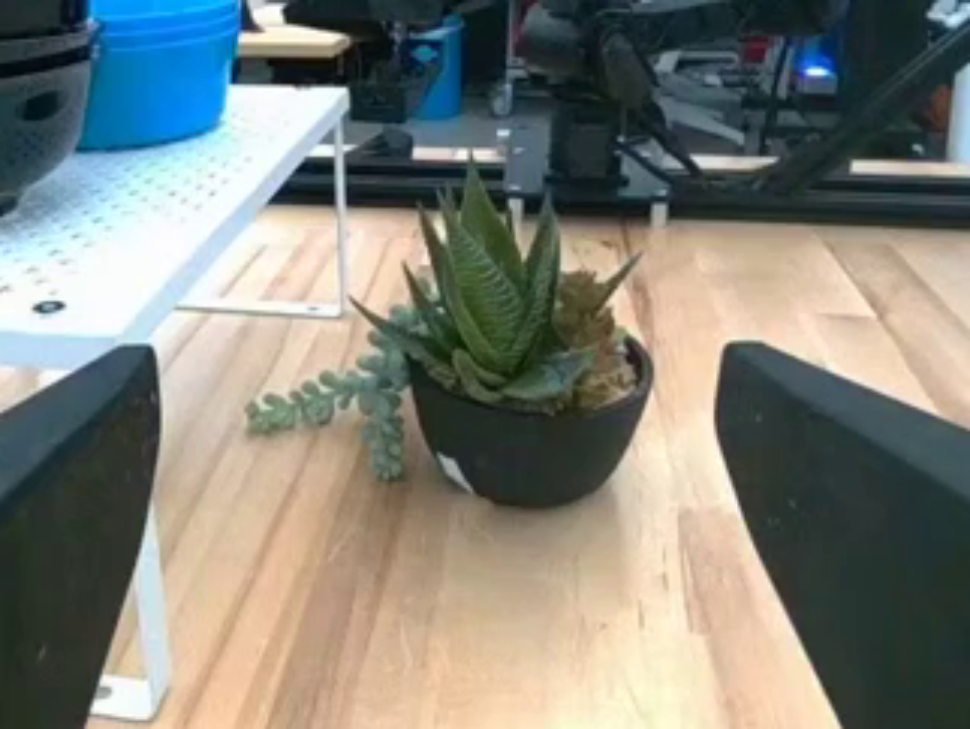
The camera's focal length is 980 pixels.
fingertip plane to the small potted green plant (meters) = 0.241
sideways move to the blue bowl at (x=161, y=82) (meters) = 0.102 to the left
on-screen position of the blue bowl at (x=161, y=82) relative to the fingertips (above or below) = above
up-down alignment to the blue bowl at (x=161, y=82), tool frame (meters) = 0.034 down
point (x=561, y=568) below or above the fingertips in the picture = below
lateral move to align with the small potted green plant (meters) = 0.052 to the right
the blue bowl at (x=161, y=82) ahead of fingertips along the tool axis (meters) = 0.343
